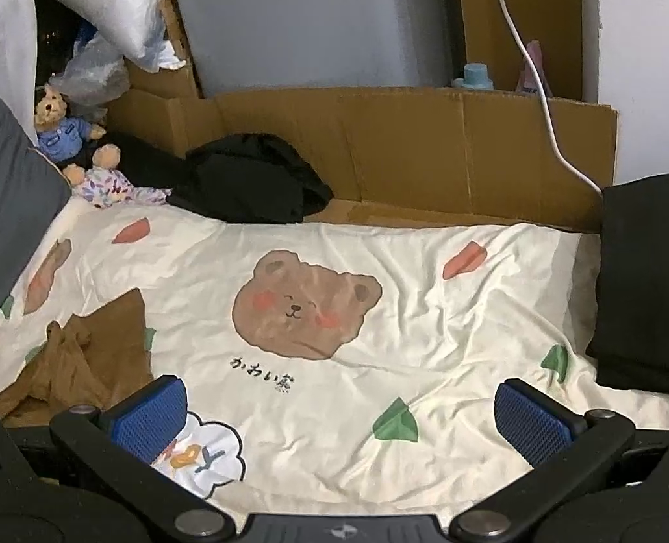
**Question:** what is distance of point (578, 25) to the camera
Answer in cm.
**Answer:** 76.7 centimeters

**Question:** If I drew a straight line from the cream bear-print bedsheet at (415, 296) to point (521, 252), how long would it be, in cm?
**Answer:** 17.4 centimeters

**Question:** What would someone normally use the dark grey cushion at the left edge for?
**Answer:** Resting or leaning on

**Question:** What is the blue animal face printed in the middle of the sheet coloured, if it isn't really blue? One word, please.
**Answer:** Brown

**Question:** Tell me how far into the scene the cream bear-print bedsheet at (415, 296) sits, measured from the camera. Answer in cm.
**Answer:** 64.3 centimeters

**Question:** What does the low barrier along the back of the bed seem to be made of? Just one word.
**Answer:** Cardboard

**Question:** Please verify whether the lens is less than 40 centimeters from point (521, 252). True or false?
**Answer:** false

